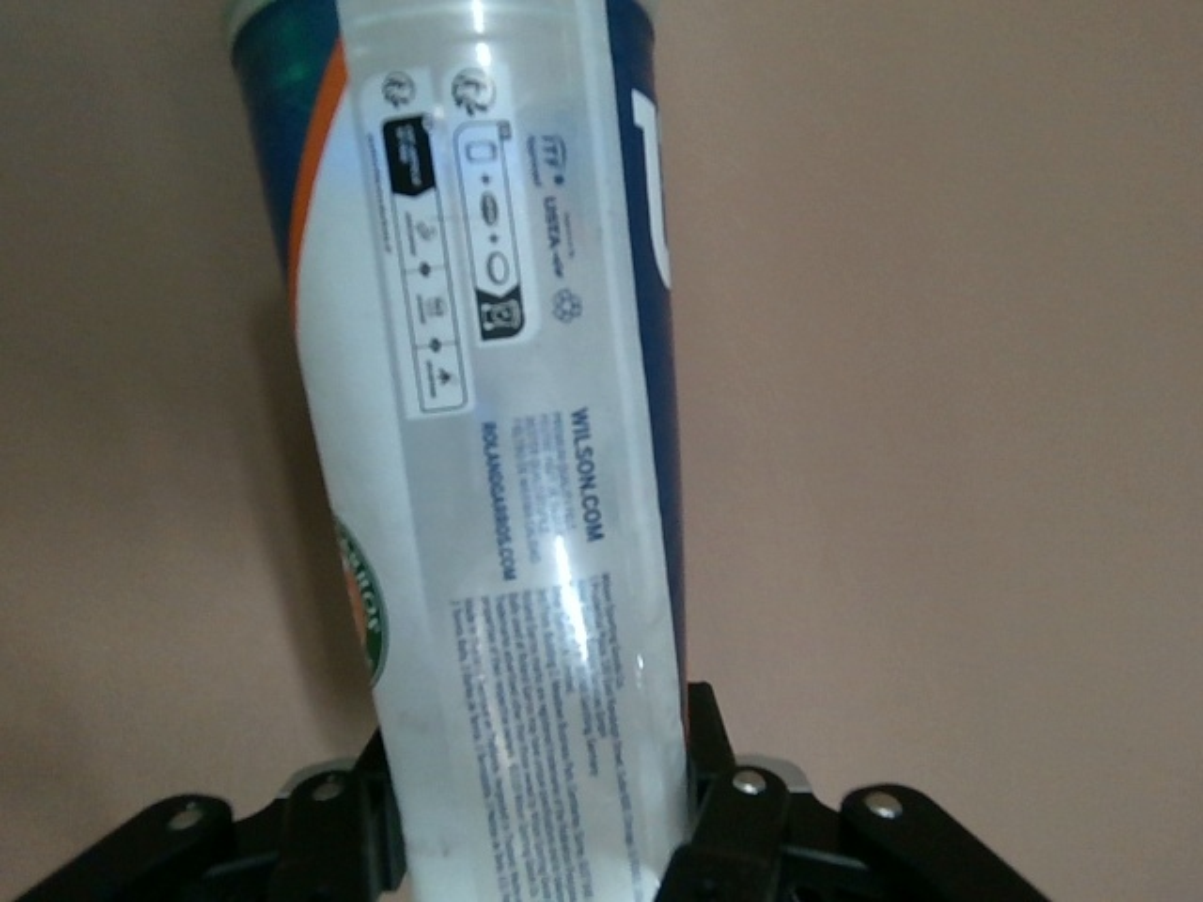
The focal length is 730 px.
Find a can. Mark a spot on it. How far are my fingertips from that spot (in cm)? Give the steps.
Where the fingertips would meet: pixel (557, 718), depth: about 16.4 cm
Can: pixel (457, 151), depth: about 9.5 cm
Ahead = object depth - fingertip depth = 9.5 - 16.4 = -6.9 cm
Right of the fingertips: about -0.9 cm
Down from the fingertips: about -9.9 cm
Distance = sqrt(ahead^2 + right^2 + down^2) = sqrt((-6.9)^2 + (-0.9)^2 + (-9.9)^2) = 12.1 cm
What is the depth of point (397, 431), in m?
0.102
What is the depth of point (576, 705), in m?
0.111
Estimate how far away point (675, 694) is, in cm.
12.1
